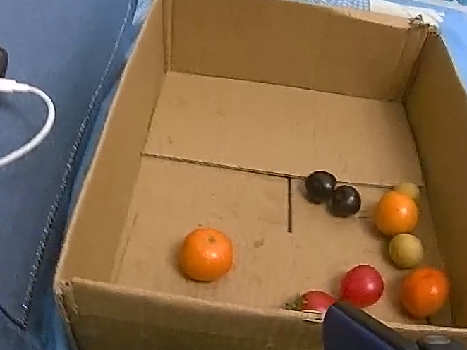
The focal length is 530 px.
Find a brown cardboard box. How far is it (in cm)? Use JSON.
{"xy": [242, 93], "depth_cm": 52.7}
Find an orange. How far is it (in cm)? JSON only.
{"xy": [207, 249], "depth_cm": 36.3}
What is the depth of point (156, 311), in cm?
26.4
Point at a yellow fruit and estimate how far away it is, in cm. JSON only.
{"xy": [407, 249], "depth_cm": 36.6}
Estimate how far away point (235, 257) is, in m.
0.394
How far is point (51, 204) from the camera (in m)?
0.376
